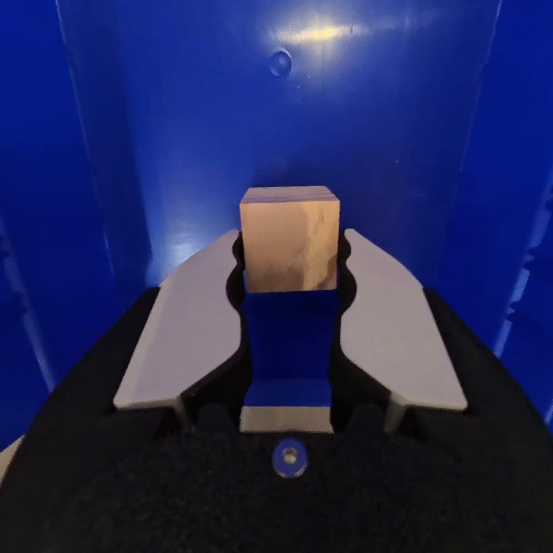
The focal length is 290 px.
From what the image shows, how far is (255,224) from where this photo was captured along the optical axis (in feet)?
0.37

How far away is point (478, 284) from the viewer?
0.13 m

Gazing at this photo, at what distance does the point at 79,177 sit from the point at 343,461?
0.16m

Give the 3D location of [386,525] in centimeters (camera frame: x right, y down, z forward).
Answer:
(1.6, 3.5, 4.4)

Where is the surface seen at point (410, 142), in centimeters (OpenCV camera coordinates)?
(6.6, -6.6, 13.3)

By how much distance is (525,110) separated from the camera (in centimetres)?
10.2

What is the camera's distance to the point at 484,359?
6.9 centimetres

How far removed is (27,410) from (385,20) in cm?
21.9

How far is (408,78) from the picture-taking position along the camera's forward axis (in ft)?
0.40

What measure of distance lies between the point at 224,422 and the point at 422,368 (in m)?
0.05

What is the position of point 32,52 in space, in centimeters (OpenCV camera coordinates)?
(-9.2, -8.6, 11.1)

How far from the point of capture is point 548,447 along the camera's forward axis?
54mm

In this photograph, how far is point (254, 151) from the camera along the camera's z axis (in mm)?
140

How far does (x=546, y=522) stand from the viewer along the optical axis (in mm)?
46

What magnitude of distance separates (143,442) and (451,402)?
0.06 metres

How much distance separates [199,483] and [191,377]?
0.02 meters

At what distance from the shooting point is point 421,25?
0.371 feet

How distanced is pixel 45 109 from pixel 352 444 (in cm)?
15.8
